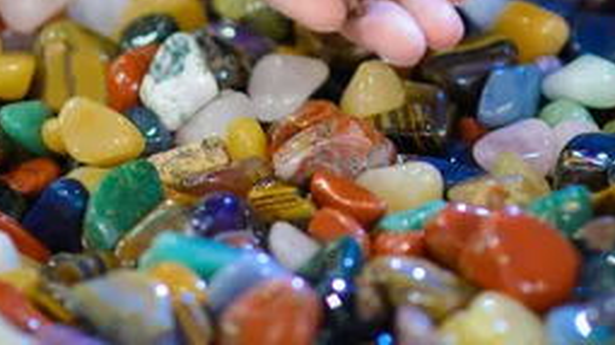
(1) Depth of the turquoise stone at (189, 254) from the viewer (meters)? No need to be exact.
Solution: Close to 0.78 m.
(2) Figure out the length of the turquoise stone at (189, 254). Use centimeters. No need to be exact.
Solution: About 3 cm, I think.
